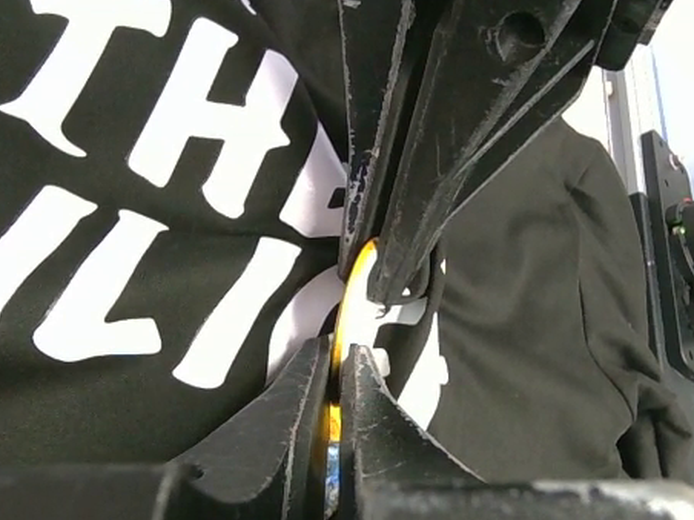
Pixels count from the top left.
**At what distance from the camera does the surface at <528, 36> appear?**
0.09 meters

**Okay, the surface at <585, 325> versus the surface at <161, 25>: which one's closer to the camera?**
the surface at <161, 25>

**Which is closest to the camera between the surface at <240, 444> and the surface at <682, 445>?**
the surface at <240, 444>

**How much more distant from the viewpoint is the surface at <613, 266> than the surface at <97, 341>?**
0.17 meters

